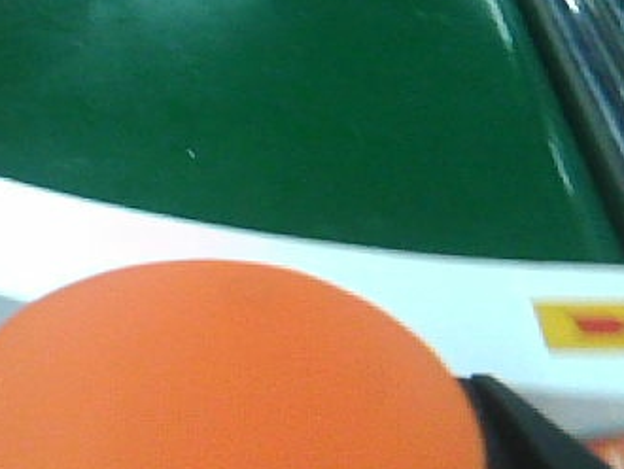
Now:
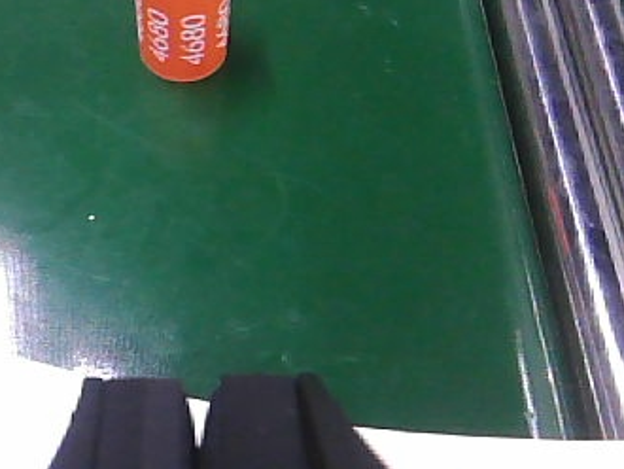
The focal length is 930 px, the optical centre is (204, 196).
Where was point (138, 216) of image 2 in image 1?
[233, 152]
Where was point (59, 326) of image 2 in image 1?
hidden
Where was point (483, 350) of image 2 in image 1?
[550, 243]
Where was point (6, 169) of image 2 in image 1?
[117, 122]
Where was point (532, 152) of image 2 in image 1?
[578, 107]
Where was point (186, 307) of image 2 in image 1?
[278, 214]
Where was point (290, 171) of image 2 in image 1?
[364, 121]
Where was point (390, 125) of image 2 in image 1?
[450, 90]
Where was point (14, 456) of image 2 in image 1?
hidden
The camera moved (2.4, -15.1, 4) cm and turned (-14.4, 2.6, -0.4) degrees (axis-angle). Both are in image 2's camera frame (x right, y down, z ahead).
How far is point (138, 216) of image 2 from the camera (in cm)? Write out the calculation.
In image 1: (233, 152)
Lens distortion: small
With the camera's turn undone = (233, 152) rotated by (14.4, -2.6, 0.4) degrees = (192, -90)
Disparity in y = -90 - 216 = -306 px
Pixels from centre = -90 - 196 = -286 px
Depth = (focal length * move down - pixels from centre * move ahead) / disparity = (930 * (-15.1) - (-286) * 4) / (-306) = (-14043 - (-1144)) / (-306) = -12899 / (-306) = 42.2 cm
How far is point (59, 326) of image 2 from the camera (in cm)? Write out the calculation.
In image 1: hidden, so can't triangulate
Depth: about 39.3 cm
